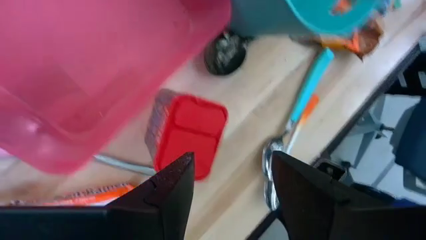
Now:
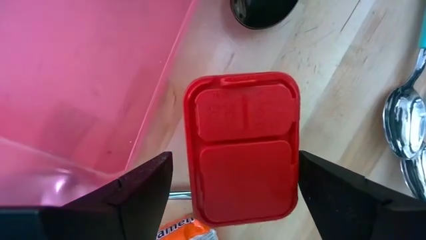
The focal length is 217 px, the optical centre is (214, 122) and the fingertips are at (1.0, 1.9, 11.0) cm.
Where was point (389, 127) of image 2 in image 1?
[265, 157]
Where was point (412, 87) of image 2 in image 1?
[281, 139]
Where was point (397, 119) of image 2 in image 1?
[270, 154]
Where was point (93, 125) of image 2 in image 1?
[75, 91]
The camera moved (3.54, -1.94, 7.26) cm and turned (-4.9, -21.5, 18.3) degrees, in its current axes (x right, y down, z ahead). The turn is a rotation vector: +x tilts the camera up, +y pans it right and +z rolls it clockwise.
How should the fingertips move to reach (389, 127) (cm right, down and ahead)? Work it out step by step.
In image 1: (265, 157)
Lens distortion: small, but there's too little parallax to triangulate reliably
Depth ≈ 16.5 cm
Right of the camera ≈ 13.5 cm
Down from the camera ≈ 0.4 cm
Offset = (right, down, depth) - fingertips = (13.5, 0.4, 16.5) - (1.0, 1.9, 11.0) = (12.5, -1.5, 5.5) cm
Between the fingers? no
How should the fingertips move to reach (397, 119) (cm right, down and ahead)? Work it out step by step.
In image 1: (270, 154)
Lens distortion: small, but there's too little parallax to triangulate reliably
Depth ≈ 16.4 cm
Right of the camera ≈ 14.0 cm
Down from the camera ≈ -0.2 cm
Offset = (right, down, depth) - fingertips = (14.0, -0.2, 16.4) - (1.0, 1.9, 11.0) = (13.0, -2.1, 5.4) cm
Between the fingers? no
